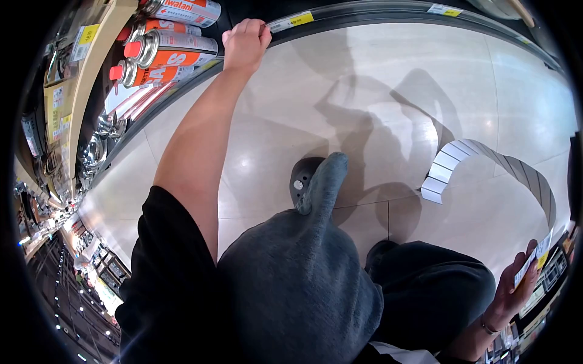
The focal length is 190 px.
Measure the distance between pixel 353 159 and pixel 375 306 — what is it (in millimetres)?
353

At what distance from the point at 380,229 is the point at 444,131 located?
0.340 m

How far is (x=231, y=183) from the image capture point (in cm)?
55.4

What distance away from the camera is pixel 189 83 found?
0.327m

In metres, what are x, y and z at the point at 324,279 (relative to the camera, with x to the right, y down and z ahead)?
(0.018, 0.071, 0.118)

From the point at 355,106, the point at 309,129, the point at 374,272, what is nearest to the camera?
the point at 355,106

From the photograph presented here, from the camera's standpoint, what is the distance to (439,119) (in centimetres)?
34.0

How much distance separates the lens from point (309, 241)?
137 mm

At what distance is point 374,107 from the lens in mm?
371

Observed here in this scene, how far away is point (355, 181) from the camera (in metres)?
0.462

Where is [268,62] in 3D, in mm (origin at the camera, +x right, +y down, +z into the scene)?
(-72, -275, 371)

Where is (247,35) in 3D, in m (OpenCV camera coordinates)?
(-0.079, -0.221, 0.215)

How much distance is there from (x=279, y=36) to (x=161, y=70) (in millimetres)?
228

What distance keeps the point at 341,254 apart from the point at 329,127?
314 millimetres

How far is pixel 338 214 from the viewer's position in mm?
522

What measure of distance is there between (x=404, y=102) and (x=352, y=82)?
0.129 metres

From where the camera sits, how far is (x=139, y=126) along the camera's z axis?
1.362 feet

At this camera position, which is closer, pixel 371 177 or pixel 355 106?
pixel 355 106

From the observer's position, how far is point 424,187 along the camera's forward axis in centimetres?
42.3

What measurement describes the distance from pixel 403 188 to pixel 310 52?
407 millimetres

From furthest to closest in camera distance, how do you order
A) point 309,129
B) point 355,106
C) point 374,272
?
point 374,272 > point 309,129 > point 355,106

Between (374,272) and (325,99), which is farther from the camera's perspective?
(374,272)
